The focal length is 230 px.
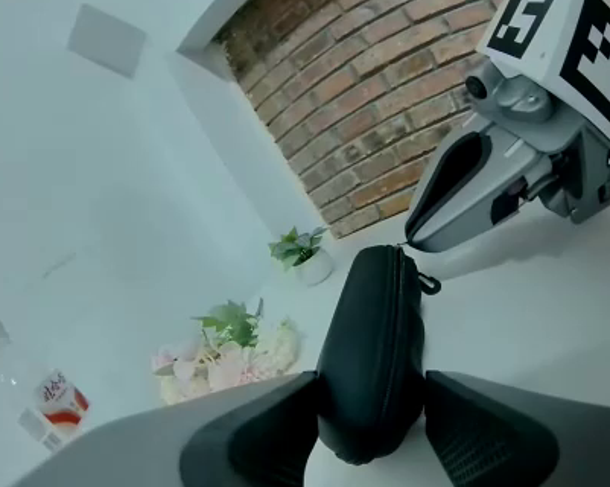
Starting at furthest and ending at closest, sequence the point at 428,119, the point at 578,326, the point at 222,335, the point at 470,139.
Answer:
1. the point at 428,119
2. the point at 222,335
3. the point at 470,139
4. the point at 578,326

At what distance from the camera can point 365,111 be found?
520 mm

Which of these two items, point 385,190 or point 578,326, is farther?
point 385,190

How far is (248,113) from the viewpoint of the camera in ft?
2.107

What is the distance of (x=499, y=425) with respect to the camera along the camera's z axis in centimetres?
3.4

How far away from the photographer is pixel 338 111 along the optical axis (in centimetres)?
55.2

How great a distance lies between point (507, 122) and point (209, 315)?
332mm

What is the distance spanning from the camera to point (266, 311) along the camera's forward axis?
0.392m

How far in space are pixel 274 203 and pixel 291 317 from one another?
1.198ft

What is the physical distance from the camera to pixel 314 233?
349 millimetres

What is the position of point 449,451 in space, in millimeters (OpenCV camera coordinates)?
(50, 80, 54)

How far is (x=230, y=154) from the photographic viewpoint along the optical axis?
561mm

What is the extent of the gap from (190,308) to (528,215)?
619 millimetres

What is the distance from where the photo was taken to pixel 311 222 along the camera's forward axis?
680 millimetres

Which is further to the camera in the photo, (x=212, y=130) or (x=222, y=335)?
(x=212, y=130)

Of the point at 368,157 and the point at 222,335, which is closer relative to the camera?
the point at 222,335

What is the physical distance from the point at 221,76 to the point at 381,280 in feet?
2.501

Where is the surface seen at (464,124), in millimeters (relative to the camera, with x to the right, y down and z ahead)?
(117, -98, 140)

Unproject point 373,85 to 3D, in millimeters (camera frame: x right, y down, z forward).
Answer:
(143, -384, 484)

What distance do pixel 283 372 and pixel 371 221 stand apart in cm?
52.6

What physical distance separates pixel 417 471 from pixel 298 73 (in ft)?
2.429

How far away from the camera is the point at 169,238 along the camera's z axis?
1.738 feet

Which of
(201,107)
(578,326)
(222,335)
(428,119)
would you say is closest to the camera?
(578,326)
